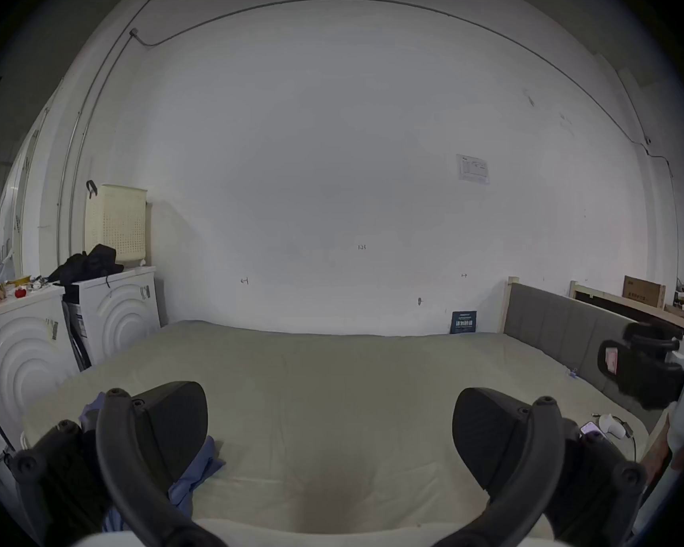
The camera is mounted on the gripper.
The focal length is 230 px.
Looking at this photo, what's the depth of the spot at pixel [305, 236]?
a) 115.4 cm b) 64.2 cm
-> a
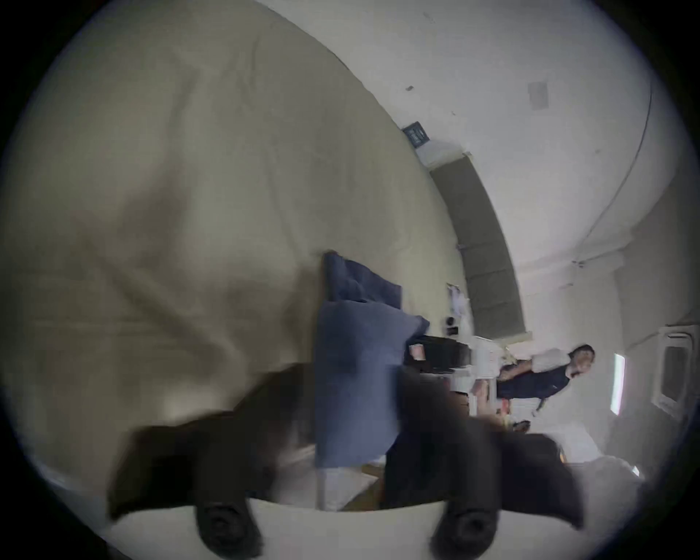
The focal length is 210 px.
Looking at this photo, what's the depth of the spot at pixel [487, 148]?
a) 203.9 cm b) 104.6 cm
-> b
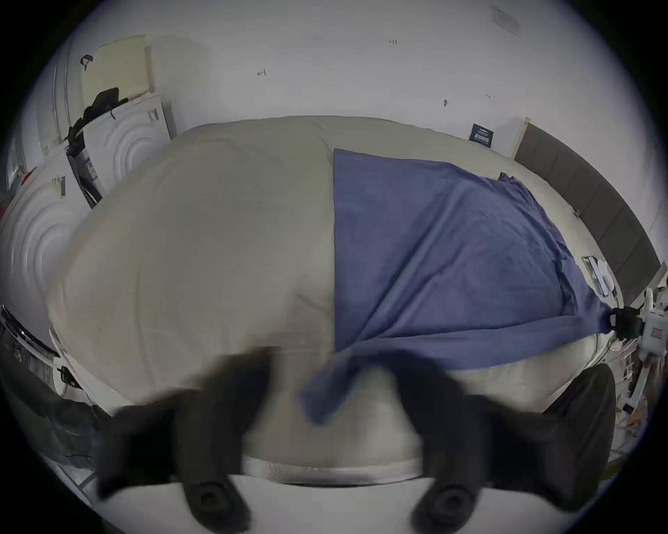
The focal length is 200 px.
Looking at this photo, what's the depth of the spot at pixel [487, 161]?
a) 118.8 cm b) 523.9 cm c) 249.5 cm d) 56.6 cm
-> d
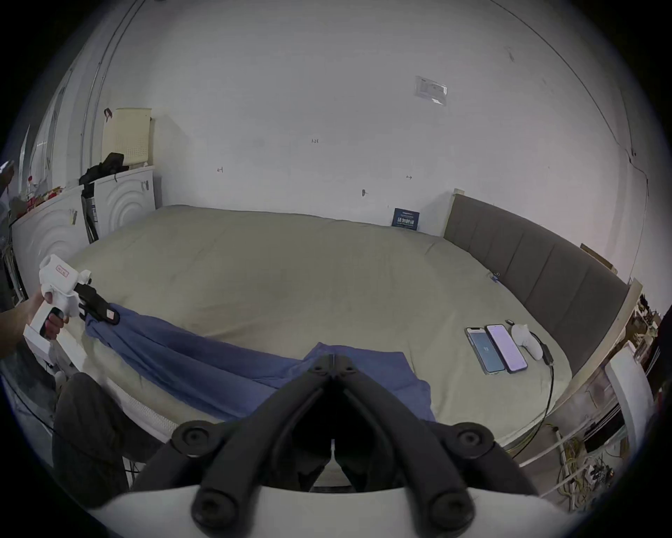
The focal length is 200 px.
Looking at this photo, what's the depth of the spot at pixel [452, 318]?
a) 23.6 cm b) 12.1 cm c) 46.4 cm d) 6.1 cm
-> c
